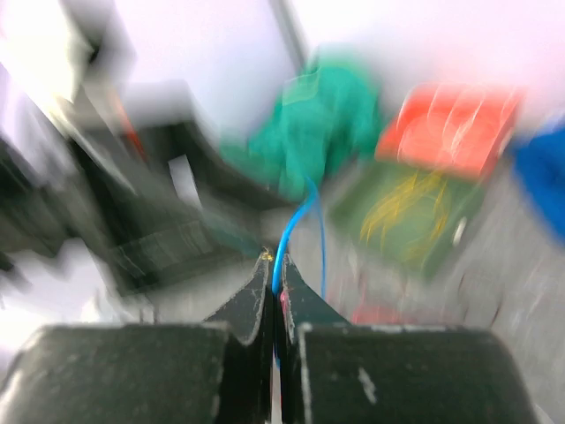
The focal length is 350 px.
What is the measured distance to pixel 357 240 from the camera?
0.577m

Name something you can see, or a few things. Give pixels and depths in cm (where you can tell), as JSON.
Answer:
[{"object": "blue cable", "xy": [284, 240]}, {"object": "green cloth", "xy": [327, 124], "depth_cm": 68.9}]

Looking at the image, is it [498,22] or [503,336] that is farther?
[498,22]

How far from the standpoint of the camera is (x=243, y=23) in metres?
0.813

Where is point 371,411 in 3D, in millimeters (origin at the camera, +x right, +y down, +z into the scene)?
(8, 17, 29)

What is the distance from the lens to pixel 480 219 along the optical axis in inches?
22.26

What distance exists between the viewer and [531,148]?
1.874ft

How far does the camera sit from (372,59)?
2.597 feet

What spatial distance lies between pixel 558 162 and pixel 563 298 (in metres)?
0.213

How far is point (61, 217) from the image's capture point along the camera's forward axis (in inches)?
8.36

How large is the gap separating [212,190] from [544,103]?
2.159 ft

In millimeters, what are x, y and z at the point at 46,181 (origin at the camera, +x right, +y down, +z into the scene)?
(-147, -20, 214)

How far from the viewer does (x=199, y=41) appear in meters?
0.758

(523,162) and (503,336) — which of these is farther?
(523,162)

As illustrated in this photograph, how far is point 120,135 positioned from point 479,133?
67.0 centimetres

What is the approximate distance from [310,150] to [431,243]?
27.9cm

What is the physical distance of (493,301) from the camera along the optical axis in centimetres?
48.1

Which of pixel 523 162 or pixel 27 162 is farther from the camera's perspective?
pixel 523 162
